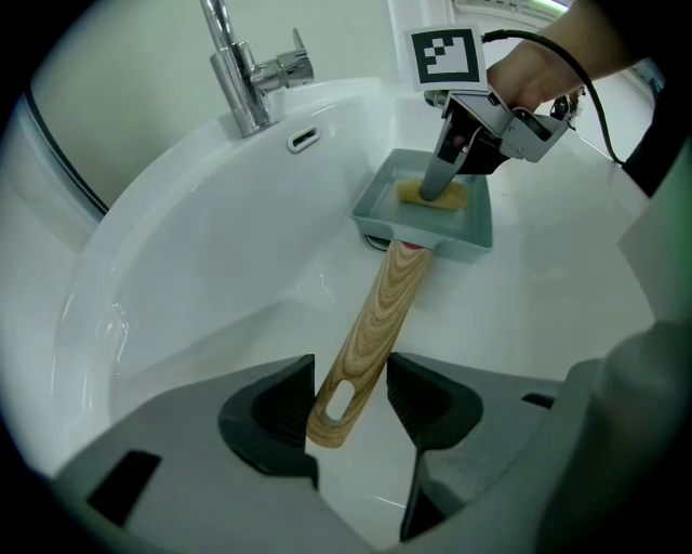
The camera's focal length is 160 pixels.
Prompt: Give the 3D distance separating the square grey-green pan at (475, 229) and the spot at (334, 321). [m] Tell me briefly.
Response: Around 0.219 m.

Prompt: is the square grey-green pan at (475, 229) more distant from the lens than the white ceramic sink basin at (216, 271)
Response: yes

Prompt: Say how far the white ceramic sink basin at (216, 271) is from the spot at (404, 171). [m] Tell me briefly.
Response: approx 0.319 m

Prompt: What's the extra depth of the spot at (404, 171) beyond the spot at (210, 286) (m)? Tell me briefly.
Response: Depth difference is 0.145 m.

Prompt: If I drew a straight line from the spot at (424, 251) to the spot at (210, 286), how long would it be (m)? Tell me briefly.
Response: Just about 0.189 m.

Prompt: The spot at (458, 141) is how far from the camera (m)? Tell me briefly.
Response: 0.115 m or so.

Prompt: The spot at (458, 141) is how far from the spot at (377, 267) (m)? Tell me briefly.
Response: Looks like 0.162 m.

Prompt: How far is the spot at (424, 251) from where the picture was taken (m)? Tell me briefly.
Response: The camera is 0.139 m from the spot at (424, 251).

